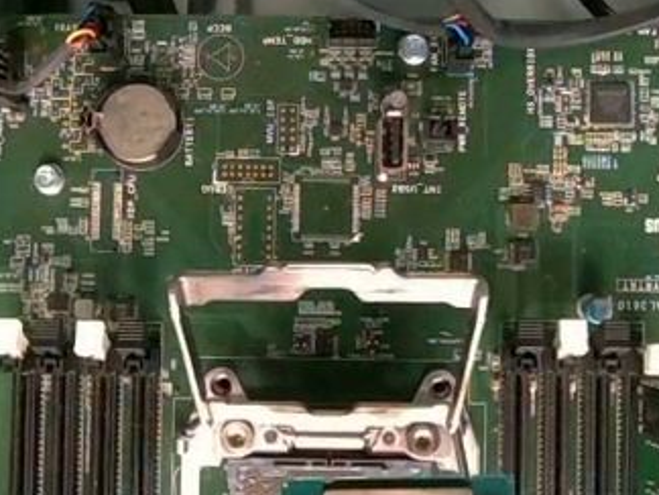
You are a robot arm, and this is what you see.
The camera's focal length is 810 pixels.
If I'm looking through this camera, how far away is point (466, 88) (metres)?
About 0.210 m.
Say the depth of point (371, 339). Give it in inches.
8.1 in or so.
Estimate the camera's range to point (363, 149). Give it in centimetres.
Maybe 21.0 cm.
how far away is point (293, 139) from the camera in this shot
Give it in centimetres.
Its depth is about 21.0 cm.
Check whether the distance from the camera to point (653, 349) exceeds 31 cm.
No
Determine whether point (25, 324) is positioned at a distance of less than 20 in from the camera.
Yes
